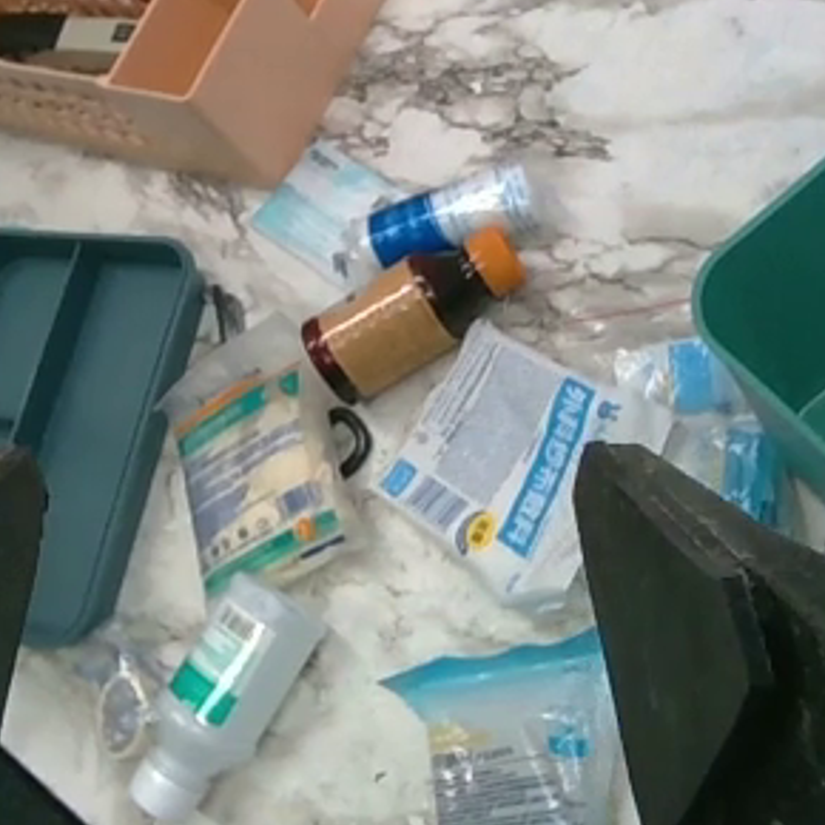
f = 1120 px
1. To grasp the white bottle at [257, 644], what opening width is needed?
4.2 cm.
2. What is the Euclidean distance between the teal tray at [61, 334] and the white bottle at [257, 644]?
23.2 cm.
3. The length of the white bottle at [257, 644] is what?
10.2 cm.
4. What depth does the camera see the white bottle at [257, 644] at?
44.9 cm.
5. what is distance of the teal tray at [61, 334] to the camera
60.5 cm.
